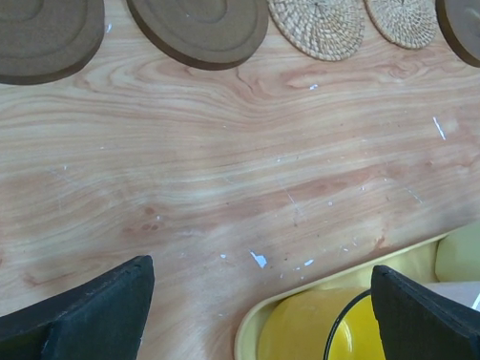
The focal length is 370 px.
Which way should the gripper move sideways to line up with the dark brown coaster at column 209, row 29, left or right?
Left.
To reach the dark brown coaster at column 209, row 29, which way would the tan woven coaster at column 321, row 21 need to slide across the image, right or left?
Left.
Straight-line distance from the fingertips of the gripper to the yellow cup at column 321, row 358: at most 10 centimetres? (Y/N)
Y.
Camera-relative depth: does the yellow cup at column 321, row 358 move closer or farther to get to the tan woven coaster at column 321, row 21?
Farther.
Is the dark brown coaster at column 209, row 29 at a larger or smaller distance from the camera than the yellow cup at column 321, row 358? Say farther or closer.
Farther.
